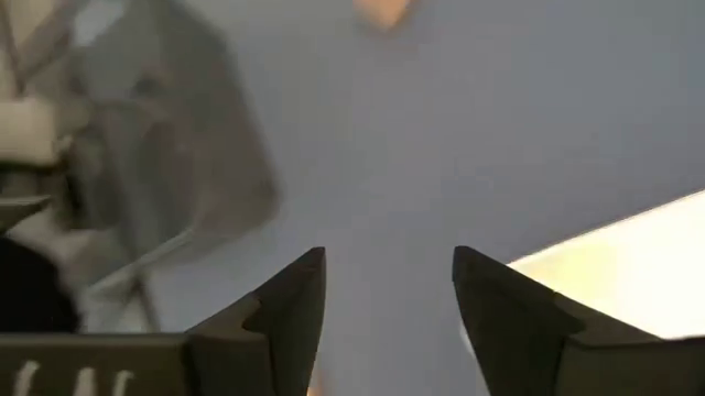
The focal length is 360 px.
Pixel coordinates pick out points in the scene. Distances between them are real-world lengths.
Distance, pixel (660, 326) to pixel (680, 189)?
Just about 0.067 meters.

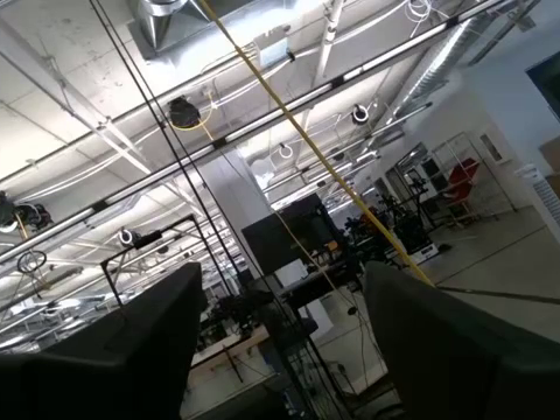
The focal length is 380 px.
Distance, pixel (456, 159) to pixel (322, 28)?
Just about 2.619 meters.

